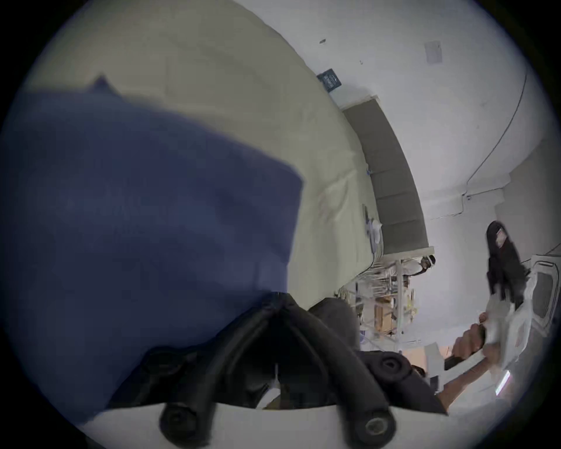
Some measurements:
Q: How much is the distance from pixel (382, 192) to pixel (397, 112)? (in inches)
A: 40.7 inches.
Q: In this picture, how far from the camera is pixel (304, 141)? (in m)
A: 0.274 metres.
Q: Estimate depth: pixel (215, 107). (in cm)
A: 12.4 centimetres.
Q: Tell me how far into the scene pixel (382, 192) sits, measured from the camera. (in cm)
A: 84.0 centimetres.
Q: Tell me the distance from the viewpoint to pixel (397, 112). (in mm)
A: 1065 millimetres.
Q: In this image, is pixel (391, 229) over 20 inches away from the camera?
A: Yes.
